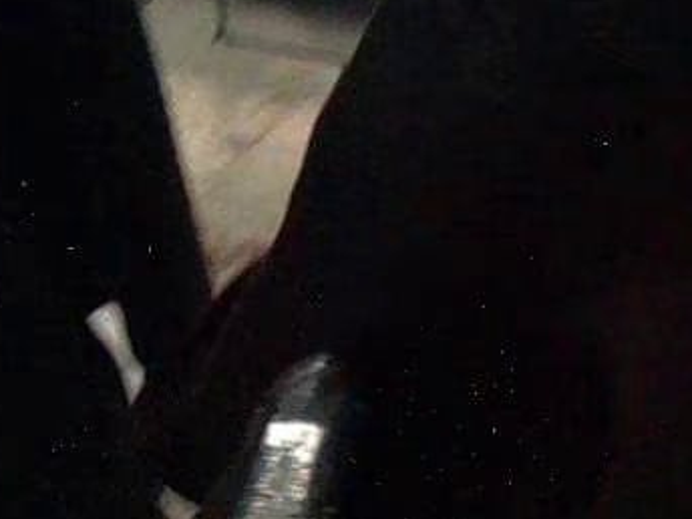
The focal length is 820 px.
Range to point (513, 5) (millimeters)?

86 millimeters

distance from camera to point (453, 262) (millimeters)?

89 millimeters

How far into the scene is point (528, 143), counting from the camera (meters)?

0.09 meters

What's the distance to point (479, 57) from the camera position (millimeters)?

87 millimeters

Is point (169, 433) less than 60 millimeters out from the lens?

no

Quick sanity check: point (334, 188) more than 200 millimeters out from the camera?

no

